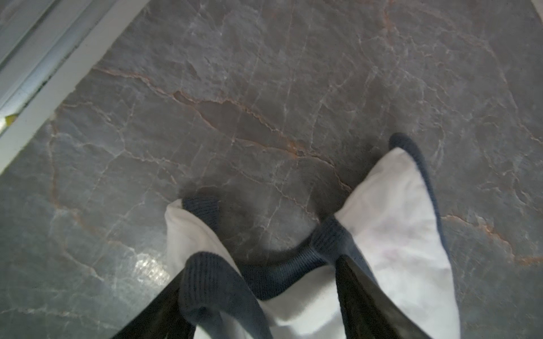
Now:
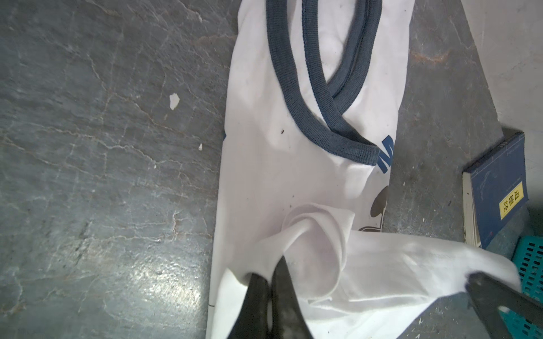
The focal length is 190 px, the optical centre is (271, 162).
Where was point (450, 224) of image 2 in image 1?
out of view
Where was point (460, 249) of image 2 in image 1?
moved
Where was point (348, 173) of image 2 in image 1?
out of view
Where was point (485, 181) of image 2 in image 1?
out of view
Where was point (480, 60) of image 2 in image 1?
out of view
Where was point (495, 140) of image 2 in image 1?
out of view
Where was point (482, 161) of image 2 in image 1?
out of view
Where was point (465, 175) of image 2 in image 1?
out of view
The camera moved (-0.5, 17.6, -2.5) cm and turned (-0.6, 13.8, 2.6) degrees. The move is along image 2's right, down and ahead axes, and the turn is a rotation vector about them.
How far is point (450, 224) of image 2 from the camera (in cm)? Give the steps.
Match in image 1: out of view, so can't triangulate
Depth by eye ≈ 29.8 cm
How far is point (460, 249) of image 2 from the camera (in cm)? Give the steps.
Match in image 1: it moved, so can't triangulate
Depth by eye ≈ 12.8 cm
